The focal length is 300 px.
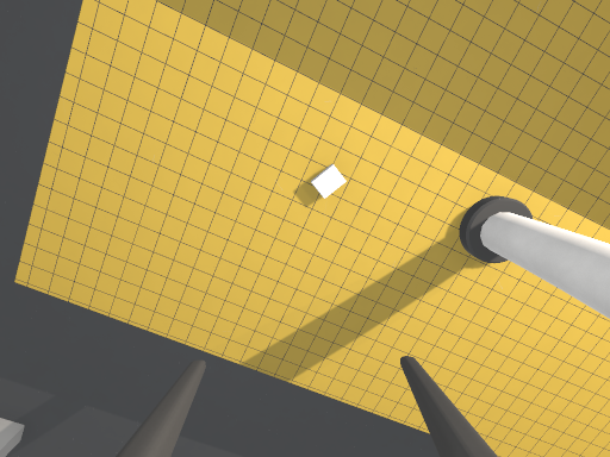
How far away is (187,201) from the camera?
399 millimetres

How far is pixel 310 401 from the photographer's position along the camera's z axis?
1.299m

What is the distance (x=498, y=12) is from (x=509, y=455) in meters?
0.676

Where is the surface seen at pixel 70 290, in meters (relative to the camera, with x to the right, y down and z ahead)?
(-0.330, 0.088, 0.427)

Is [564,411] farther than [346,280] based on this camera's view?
Yes

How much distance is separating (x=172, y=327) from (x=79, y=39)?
1.254 ft

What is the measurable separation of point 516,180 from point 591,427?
46.1 cm

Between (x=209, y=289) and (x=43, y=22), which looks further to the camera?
(x=43, y=22)

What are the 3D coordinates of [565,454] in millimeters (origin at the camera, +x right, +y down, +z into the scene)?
(450, 390, 523)

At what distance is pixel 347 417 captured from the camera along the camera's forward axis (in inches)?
52.10

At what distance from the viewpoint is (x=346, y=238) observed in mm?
416

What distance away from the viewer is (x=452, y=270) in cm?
43.2

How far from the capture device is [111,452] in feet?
4.413

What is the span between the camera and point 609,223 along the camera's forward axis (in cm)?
41.9

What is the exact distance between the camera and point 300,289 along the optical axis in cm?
43.4

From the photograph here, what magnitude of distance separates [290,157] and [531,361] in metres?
0.486

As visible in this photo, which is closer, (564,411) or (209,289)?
(209,289)
